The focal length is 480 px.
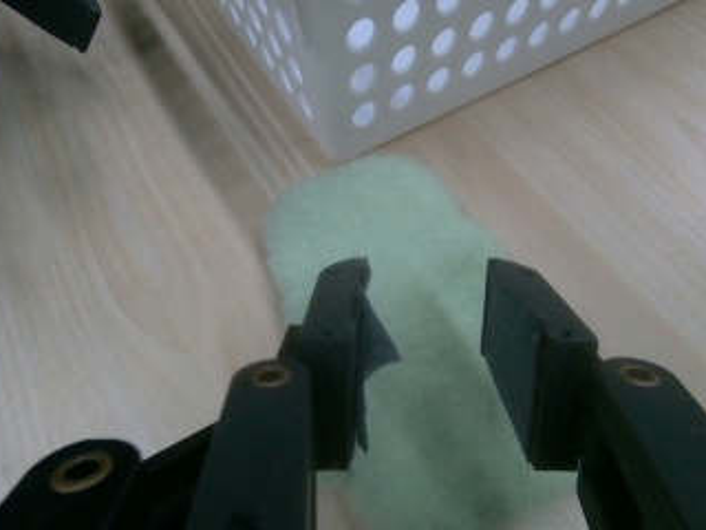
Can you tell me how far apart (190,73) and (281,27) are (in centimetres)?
8.2

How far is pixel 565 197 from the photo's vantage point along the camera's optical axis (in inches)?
6.51

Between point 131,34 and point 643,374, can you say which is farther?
point 131,34

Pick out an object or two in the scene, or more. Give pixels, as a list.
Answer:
- cloth [400,365]

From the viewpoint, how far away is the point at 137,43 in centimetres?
22.0

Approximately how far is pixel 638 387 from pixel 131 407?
13.5 centimetres

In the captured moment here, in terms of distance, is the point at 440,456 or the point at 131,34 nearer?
the point at 440,456

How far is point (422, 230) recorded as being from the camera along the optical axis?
0.538ft

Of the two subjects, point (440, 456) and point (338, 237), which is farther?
point (338, 237)

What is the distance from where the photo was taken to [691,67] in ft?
0.620

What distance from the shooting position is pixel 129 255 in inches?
6.65

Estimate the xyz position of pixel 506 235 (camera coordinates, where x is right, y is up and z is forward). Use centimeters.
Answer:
(5.2, 1.0, 16.1)

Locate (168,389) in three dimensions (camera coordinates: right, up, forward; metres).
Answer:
(-0.055, -0.037, 0.146)

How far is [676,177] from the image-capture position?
0.166m

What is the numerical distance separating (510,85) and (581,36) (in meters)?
0.033

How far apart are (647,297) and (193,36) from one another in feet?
0.698

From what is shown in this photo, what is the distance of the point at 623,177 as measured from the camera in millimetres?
167

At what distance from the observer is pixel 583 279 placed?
0.151 m
